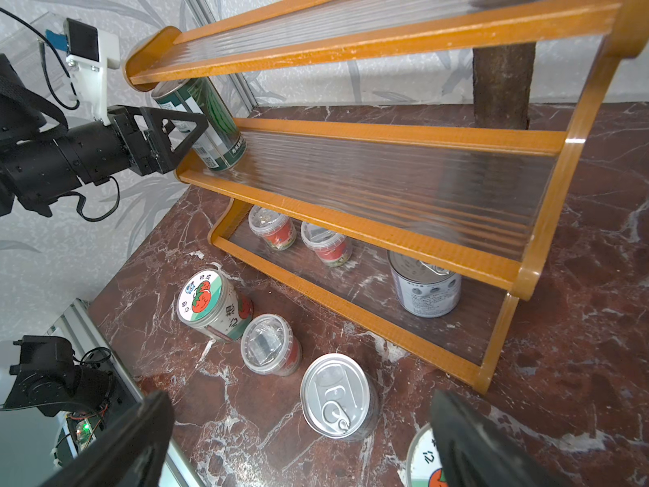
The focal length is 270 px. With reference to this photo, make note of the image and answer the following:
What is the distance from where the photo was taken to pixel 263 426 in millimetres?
348

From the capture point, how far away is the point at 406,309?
34.8 cm

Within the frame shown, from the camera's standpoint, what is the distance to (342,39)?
0.589ft

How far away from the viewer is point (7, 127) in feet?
0.745

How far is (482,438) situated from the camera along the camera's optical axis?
0.074 m

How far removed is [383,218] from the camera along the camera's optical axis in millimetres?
270

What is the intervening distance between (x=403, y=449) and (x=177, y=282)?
480mm

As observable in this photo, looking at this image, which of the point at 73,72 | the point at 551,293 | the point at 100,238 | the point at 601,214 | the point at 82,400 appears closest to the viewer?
the point at 73,72

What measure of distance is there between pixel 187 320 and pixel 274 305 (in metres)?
0.133

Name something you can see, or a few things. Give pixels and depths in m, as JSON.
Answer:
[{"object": "green-labelled tin", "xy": [221, 126], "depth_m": 0.378}]

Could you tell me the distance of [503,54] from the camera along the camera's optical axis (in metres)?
0.293

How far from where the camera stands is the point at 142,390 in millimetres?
432

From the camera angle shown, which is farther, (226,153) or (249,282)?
(249,282)

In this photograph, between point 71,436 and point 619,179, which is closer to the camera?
point 619,179

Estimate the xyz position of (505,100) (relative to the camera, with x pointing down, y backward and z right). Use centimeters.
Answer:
(-14.9, -32.7, 20.0)

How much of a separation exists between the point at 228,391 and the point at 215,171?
31.0cm

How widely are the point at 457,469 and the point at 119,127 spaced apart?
1.216 feet

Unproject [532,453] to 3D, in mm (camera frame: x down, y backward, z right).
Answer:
(180, -269, 190)
